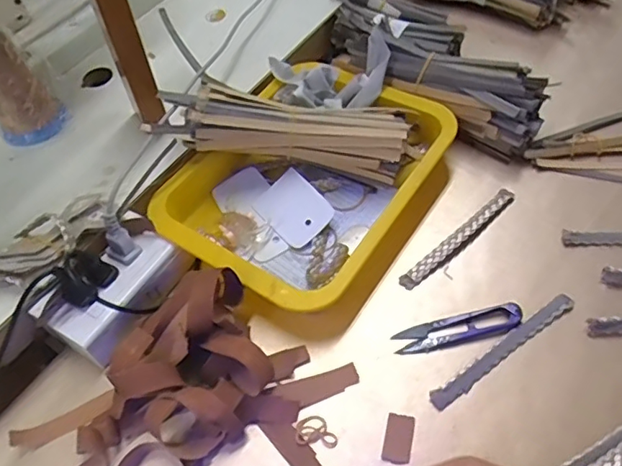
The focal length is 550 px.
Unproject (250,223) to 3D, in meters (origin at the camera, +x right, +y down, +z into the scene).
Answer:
(-0.055, -0.009, 0.499)

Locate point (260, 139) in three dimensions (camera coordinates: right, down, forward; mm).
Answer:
(-45, -83, 494)

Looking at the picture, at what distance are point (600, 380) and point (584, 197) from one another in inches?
6.63

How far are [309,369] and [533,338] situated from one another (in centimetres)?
17.4

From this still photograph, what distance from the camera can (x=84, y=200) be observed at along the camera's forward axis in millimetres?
480

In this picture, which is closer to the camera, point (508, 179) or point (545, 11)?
point (508, 179)

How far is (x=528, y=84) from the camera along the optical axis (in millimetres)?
505

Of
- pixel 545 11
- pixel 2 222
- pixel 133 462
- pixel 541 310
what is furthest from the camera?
pixel 545 11

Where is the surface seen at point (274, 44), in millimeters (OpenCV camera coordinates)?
(-43, -222, 647)

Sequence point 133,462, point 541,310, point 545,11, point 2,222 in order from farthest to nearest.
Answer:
1. point 545,11
2. point 2,222
3. point 541,310
4. point 133,462

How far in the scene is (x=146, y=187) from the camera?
50.8cm

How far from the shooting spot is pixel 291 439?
39.7 centimetres

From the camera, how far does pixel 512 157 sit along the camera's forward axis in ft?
1.718

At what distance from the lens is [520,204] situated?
1.624 ft

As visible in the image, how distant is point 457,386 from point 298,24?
17.94 inches

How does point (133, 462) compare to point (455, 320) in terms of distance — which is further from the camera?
point (455, 320)

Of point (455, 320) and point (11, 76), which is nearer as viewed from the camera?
point (455, 320)

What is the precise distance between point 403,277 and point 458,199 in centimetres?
9.9

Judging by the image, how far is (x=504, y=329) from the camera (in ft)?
1.398

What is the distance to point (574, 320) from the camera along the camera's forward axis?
1.401 ft

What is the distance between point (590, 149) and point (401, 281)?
22.7cm

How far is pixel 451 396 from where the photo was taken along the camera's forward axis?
15.83 inches

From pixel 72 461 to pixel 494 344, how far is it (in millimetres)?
326
